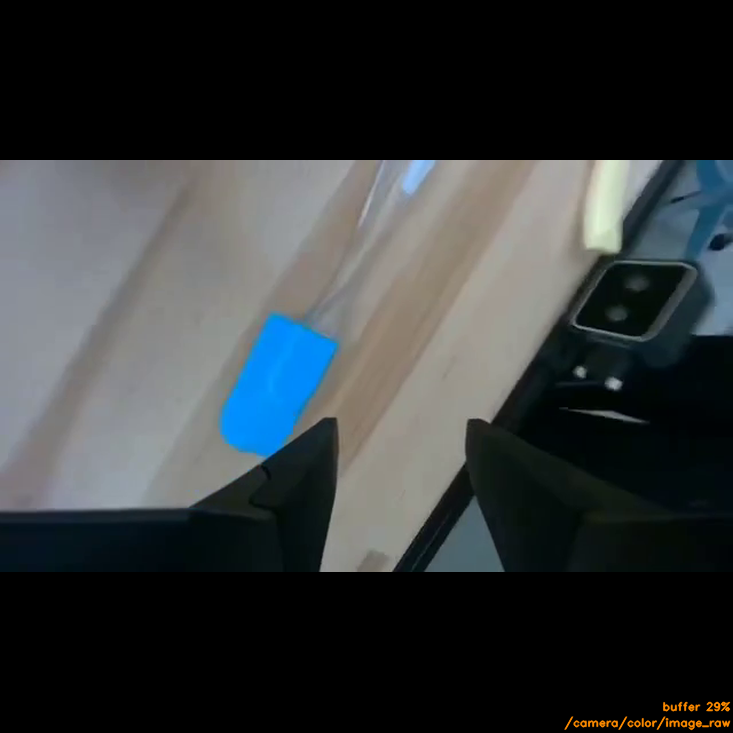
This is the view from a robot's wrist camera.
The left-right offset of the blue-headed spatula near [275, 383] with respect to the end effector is 2.0 inches left.
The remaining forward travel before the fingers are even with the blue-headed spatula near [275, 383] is 2.1 inches.
